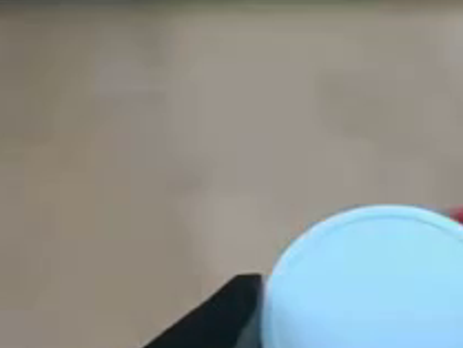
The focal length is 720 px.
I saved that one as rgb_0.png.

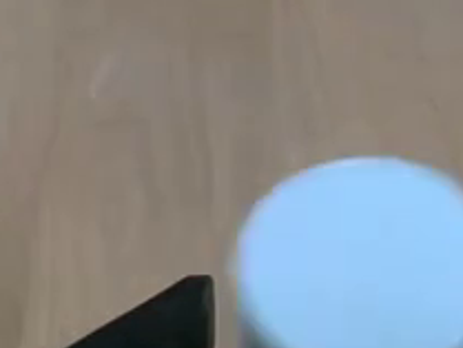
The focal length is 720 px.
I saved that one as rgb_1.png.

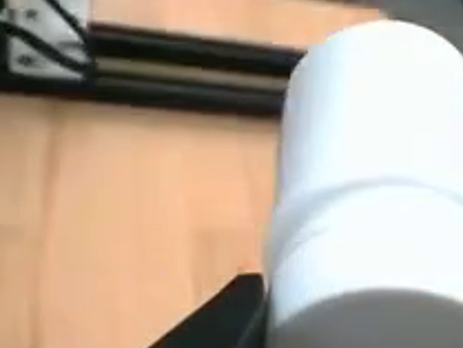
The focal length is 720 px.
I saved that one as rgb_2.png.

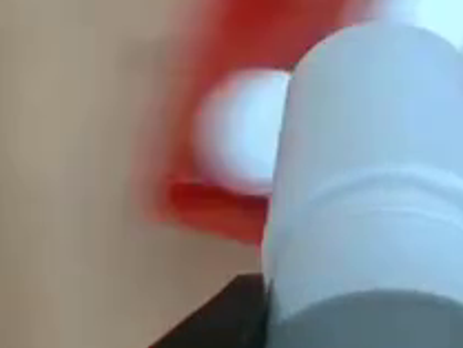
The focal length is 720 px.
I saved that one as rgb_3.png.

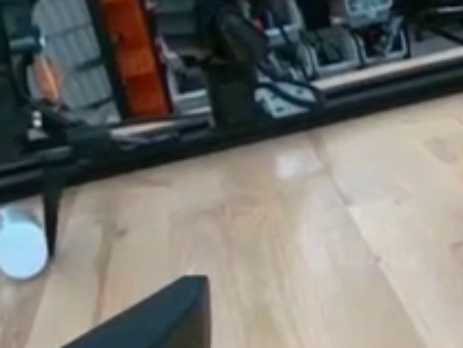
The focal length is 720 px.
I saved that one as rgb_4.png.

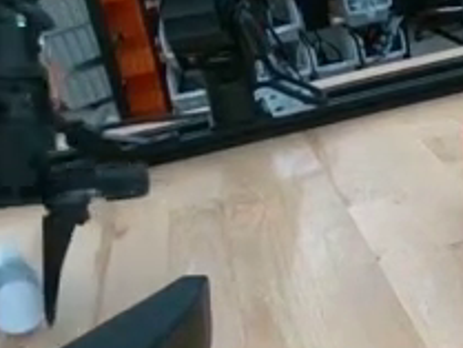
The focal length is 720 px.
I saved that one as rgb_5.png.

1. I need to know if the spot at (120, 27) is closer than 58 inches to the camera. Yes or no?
no
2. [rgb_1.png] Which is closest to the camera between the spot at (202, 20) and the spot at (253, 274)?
the spot at (253, 274)
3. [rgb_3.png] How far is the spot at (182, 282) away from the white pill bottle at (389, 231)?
about 7.7 inches
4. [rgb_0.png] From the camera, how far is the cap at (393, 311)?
about 3.6 inches
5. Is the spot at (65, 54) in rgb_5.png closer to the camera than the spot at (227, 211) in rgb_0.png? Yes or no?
no
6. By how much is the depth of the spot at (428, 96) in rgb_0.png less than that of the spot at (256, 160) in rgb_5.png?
10.3 inches
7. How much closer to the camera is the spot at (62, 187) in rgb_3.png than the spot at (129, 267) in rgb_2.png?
6.7 inches
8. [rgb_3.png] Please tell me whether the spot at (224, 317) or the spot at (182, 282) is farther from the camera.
the spot at (182, 282)
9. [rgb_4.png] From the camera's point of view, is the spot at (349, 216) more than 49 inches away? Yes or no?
no
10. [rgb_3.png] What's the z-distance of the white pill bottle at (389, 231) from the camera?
about 3.7 inches
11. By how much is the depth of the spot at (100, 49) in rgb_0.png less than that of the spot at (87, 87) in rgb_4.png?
95.0 inches
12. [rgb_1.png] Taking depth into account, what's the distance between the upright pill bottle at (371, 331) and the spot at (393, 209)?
about 0.7 inches
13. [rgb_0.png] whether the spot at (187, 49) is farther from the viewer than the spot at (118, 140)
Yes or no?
yes
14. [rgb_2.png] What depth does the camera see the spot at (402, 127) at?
about 4.4 inches
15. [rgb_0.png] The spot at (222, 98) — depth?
about 16.5 inches
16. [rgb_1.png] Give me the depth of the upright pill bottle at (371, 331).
about 3.5 inches
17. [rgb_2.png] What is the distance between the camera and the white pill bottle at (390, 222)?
about 3.8 inches
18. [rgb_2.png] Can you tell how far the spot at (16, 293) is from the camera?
about 16.6 inches
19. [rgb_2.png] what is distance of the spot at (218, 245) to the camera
about 18.8 inches
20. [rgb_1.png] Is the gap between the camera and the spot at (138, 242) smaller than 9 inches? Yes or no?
yes
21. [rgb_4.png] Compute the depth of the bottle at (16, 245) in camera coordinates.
about 22.7 inches
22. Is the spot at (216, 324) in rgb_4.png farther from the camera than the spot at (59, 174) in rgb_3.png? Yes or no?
yes
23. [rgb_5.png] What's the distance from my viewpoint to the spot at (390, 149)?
about 25.3 inches
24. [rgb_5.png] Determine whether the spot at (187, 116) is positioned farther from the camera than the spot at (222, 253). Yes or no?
yes
